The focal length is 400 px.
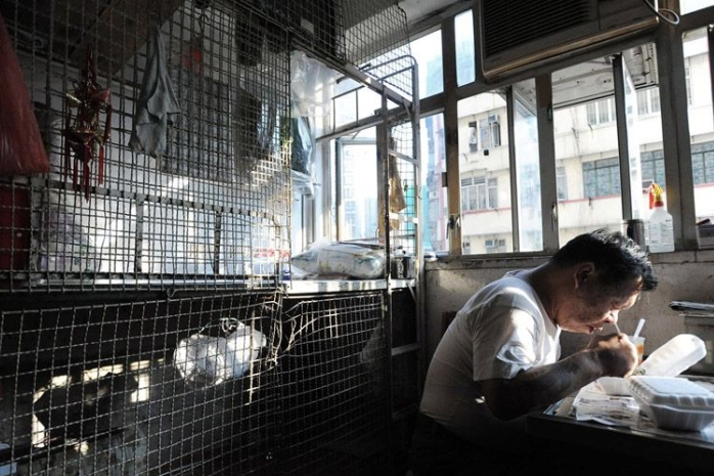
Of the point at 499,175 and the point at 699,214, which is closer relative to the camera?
the point at 699,214

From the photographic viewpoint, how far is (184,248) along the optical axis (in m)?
1.48

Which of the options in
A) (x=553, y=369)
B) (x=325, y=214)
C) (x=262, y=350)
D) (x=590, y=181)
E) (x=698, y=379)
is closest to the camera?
(x=553, y=369)

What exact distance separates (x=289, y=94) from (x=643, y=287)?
152 centimetres

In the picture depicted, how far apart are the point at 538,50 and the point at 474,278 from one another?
1.37 metres

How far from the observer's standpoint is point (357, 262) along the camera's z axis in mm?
2344

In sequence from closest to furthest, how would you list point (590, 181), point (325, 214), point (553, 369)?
point (553, 369)
point (590, 181)
point (325, 214)

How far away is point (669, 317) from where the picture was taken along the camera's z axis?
193 cm

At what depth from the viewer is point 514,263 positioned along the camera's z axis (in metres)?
2.39

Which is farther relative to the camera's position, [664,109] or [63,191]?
[664,109]

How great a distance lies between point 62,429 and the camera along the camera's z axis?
1649 mm

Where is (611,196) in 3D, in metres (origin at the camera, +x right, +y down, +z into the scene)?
(1.43, -0.23, 2.29)

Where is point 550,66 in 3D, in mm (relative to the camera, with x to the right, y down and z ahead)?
(1145, -1012, 2433)

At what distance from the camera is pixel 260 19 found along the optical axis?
172cm

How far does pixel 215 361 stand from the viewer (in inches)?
61.2

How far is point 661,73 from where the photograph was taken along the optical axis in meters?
2.09

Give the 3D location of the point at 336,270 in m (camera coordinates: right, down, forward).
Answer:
(-0.13, 0.20, 2.46)

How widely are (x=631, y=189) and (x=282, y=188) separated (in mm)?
1810

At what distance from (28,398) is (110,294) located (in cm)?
102

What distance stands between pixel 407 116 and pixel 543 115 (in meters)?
0.83

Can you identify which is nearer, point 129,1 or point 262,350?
point 129,1

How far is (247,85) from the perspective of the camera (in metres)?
1.68

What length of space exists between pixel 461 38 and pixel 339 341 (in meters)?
2.30
